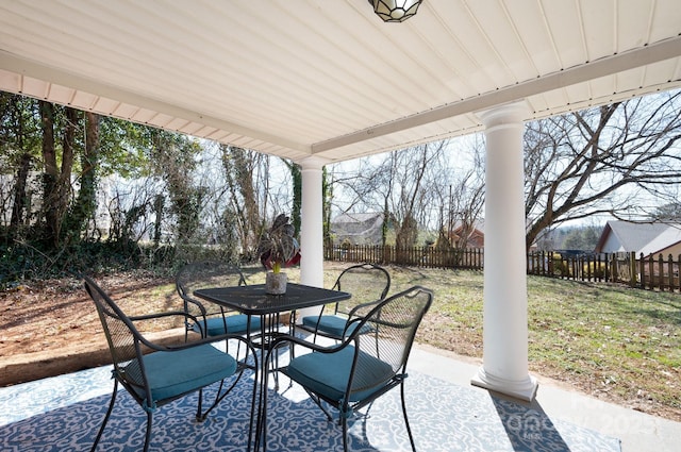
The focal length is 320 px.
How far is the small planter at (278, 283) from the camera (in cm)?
241.4
